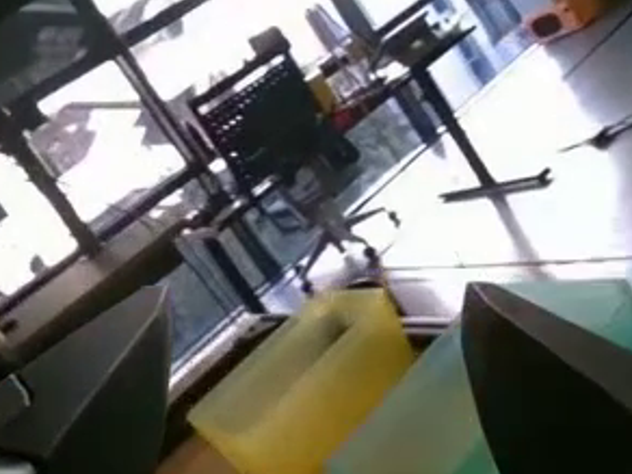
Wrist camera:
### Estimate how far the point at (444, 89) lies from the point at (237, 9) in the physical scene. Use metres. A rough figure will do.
1.62

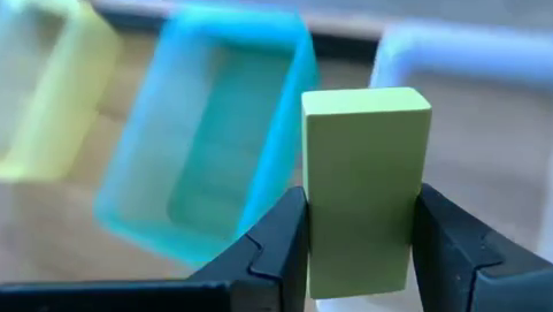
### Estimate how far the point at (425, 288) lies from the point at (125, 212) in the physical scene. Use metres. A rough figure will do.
0.29

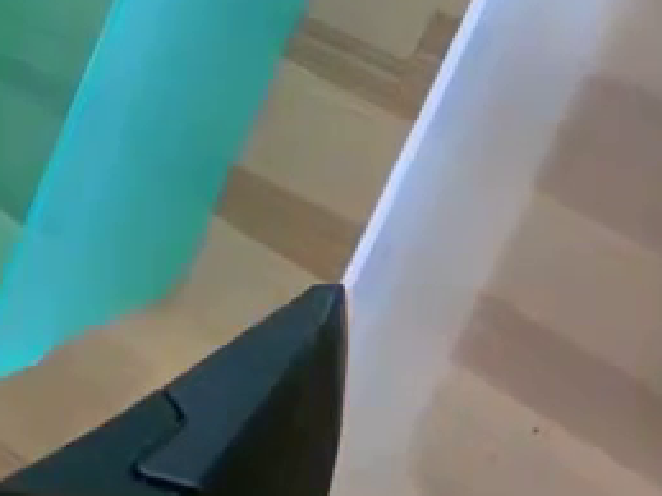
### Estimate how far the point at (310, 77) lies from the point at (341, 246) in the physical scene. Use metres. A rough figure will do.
0.04

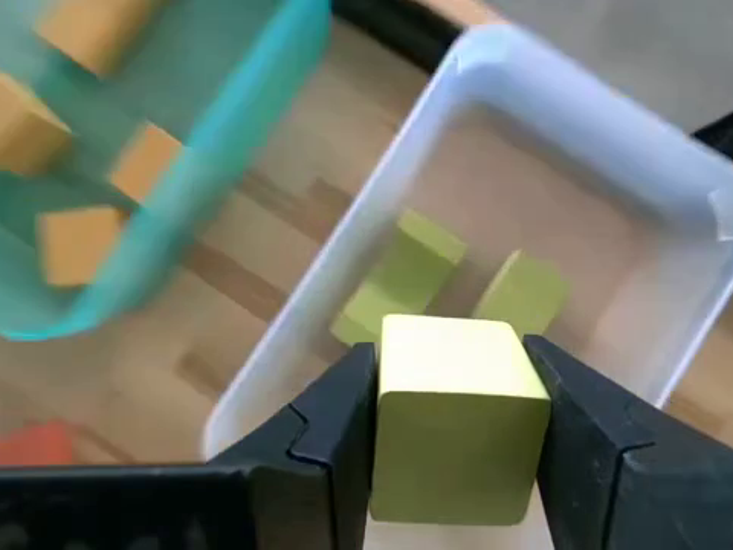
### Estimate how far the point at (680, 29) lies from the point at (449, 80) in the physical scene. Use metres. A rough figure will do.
0.13

